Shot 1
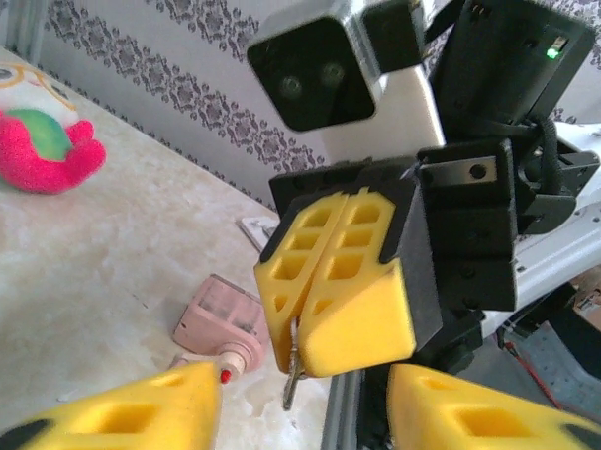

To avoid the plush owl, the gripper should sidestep right.
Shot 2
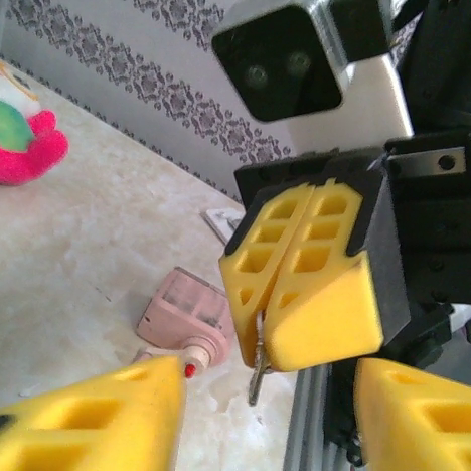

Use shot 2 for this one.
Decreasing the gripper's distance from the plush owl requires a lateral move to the left.
